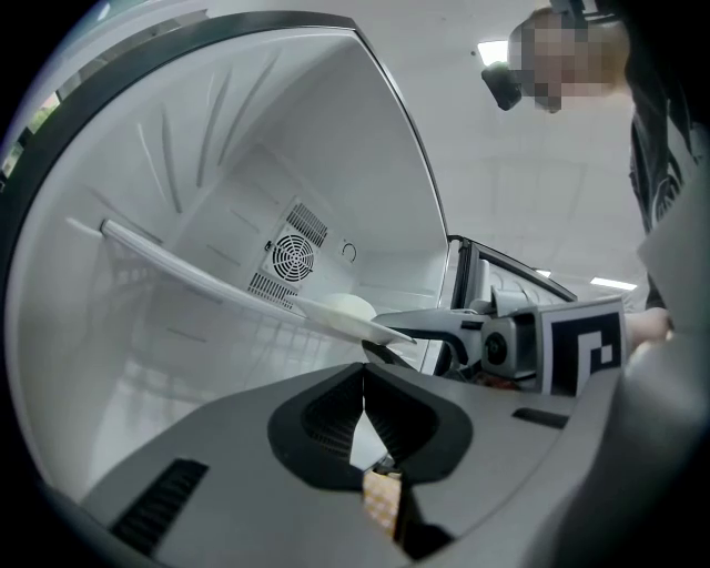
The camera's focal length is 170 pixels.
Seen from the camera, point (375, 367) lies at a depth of 9.7 cm.
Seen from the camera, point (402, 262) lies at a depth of 36.3 cm.
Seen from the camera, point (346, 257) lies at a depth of 38.7 cm.
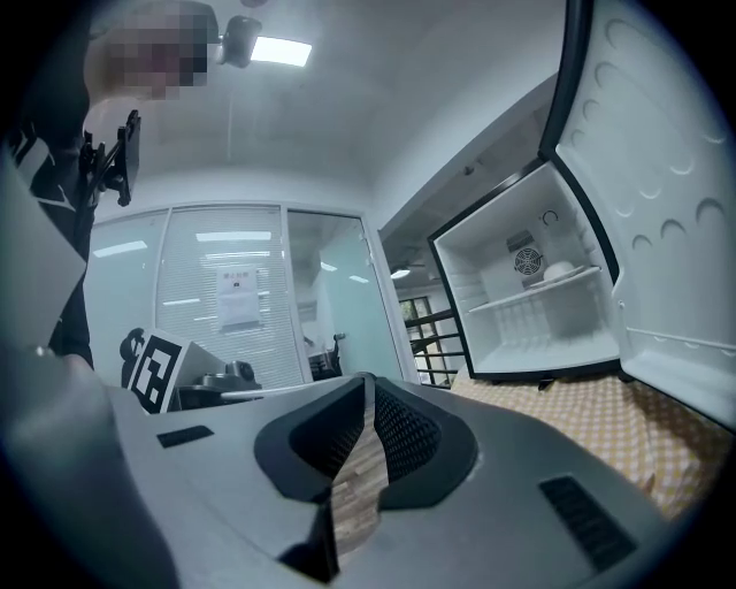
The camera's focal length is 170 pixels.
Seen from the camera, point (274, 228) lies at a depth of 145.5 cm.
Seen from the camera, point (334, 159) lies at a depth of 201.2 cm.
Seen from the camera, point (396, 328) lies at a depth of 173.3 cm.
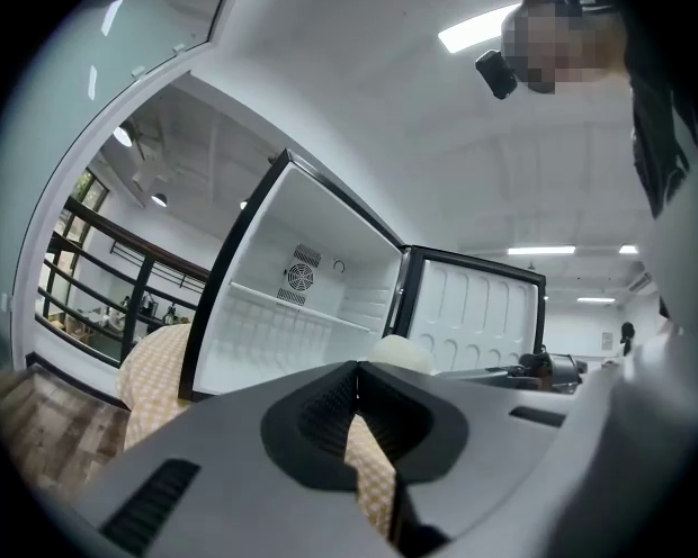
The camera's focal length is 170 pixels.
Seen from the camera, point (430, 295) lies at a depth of 41.1 cm.
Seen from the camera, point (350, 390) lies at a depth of 9.5 cm.
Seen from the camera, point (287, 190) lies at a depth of 33.5 cm.
